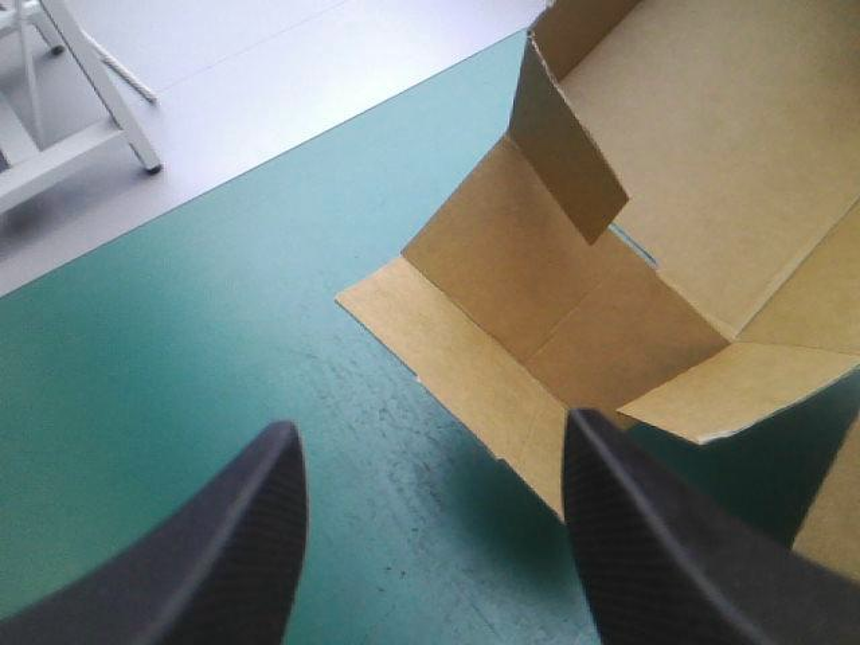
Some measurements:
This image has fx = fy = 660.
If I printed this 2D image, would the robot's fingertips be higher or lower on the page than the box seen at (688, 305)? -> Lower.
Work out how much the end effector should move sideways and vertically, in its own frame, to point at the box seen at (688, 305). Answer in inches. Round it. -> 6 in right, then 3 in down.
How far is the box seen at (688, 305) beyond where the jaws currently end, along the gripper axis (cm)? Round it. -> 28 cm.
